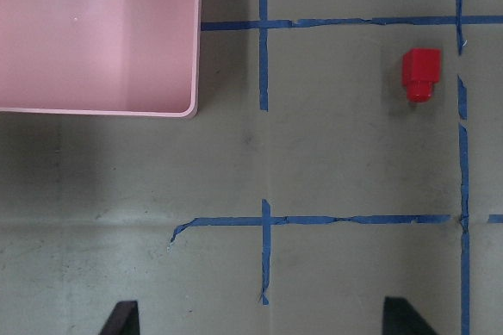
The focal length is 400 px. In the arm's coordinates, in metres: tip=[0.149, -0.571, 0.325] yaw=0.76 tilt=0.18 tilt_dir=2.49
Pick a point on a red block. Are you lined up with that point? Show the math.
Red block: pixel (421, 73)
Spot straight below the gripper: (248, 228)
Gap right in the picture ≈ 0.198 m
Gap up in the picture ≈ 0.175 m
Picture right, in the arm's axes = (cos(yaw), sin(yaw)) = (cos(0.76), sin(0.76)) = (0.725, 0.689)
Picture up, in the arm's axes = (-sin(yaw), cos(yaw)) = (-0.689, 0.725)
Move = gap right × picture right + gap up × picture up = 0.198 × (0.725, 0.689) + 0.175 × (-0.689, 0.725) = (0.023, 0.263) m
Goal = tip + move = (0.149, -0.571) + (0.023, 0.263) = (0.172, -0.308) m
Length of the move = √(0.023² + 0.263²) = 0.264 m
Lined up (within 0.02 m)? 0.264 ≥ 0.02, so no
